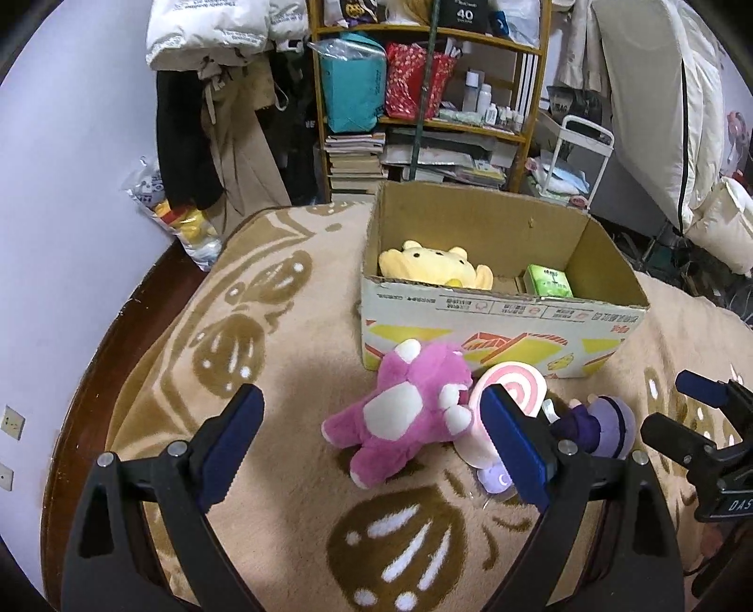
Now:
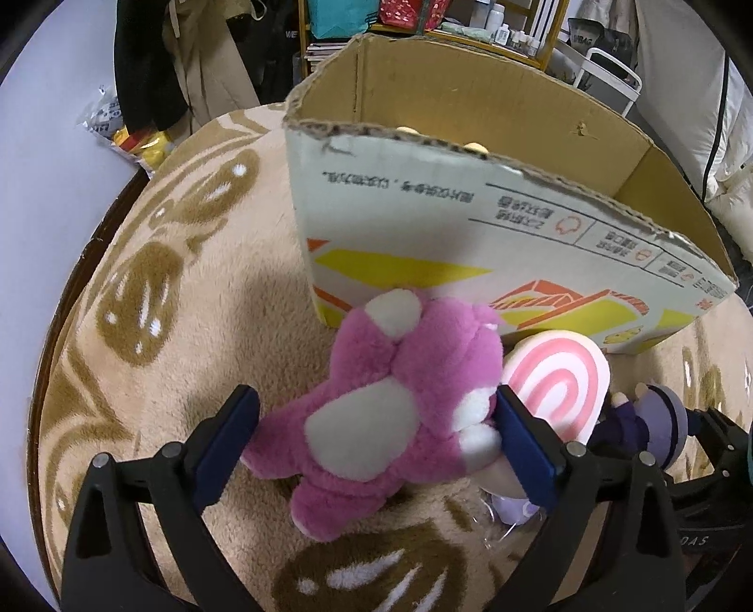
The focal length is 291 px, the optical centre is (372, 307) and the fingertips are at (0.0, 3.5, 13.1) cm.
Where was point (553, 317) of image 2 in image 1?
[499, 353]
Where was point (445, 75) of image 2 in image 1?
[435, 203]
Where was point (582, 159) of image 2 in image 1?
[536, 244]
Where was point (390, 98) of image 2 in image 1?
[401, 221]
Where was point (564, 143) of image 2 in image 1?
[521, 235]
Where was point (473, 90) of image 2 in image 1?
[455, 211]
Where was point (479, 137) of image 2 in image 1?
[460, 240]
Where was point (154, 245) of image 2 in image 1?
[240, 316]
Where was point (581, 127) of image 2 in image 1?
[531, 222]
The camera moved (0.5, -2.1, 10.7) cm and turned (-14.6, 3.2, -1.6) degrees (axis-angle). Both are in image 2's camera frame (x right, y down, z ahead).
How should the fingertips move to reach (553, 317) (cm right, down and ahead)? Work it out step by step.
In image 1: (499, 353)
Lens distortion: too large to triangulate
Depth by eye ≈ 11.2 cm
Right of the camera ≈ 8.1 cm
Down from the camera ≈ 0.5 cm
From the fingertips = (right, down, depth) - fingertips = (8.1, 0.5, 11.2) - (0.0, 3.5, 13.1) = (8.1, -3.0, -1.9) cm
Between the fingers? no
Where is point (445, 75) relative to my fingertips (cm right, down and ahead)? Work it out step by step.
In image 1: (435, 203)
Lens distortion: too large to triangulate
Depth by eye ≈ 13.6 cm
Right of the camera ≈ 4.7 cm
Down from the camera ≈ -14.7 cm
From the fingertips = (right, down, depth) - fingertips = (4.7, -14.7, 13.6) - (0.0, 3.5, 13.1) = (4.7, -18.2, 0.5) cm
Between the fingers? no
